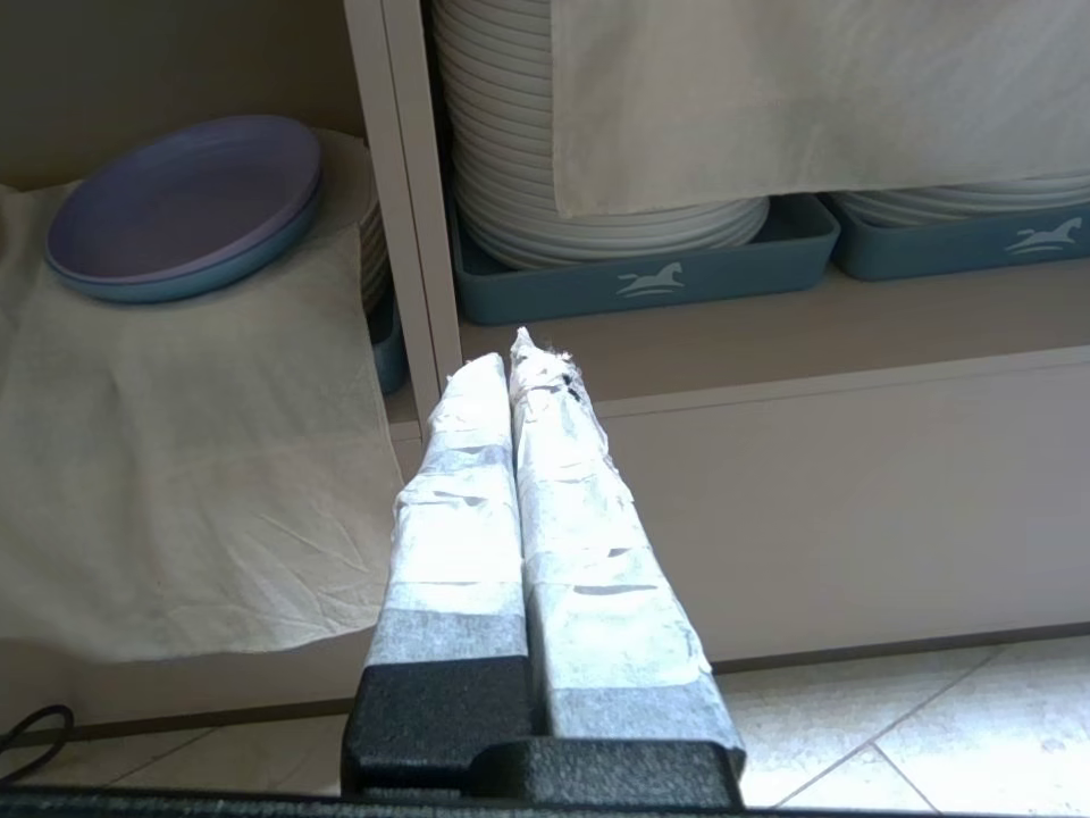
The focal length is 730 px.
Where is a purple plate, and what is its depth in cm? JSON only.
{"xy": [204, 191], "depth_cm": 52.3}
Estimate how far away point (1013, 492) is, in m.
0.53
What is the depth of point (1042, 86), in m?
0.41
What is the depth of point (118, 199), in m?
0.53
